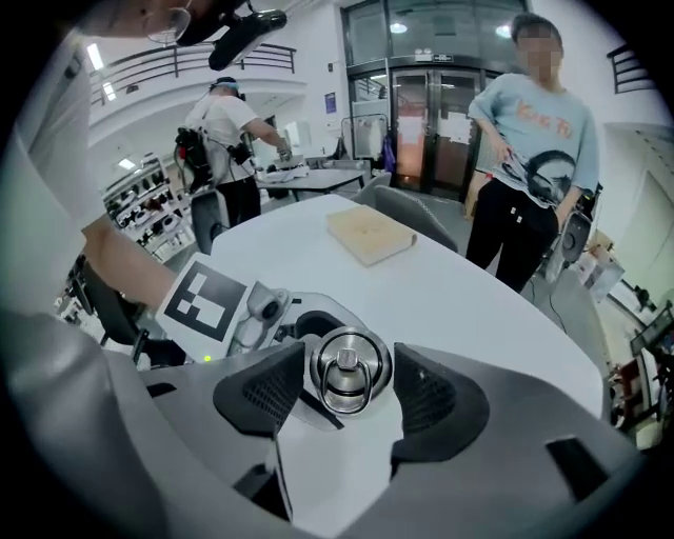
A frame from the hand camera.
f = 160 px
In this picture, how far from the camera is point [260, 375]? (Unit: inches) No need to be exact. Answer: about 2 inches
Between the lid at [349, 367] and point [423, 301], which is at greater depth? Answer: point [423, 301]
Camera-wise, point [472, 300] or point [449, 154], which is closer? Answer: point [472, 300]
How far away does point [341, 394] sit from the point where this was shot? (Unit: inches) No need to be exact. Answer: about 3 inches
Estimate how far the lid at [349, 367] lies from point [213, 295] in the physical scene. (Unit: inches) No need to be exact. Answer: about 4 inches
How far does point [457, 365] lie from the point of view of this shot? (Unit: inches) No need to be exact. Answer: about 2 inches
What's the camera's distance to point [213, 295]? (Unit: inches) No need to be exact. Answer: about 4 inches
